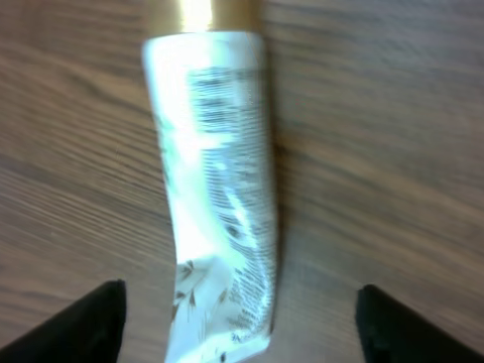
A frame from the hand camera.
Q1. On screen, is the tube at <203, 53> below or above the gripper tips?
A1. Above.

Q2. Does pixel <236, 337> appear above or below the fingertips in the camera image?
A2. Below.

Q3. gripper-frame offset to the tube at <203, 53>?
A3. 0.6 inches to the left / 2.5 inches up / 2.6 inches forward.

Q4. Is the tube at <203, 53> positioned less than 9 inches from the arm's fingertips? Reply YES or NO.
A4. YES.

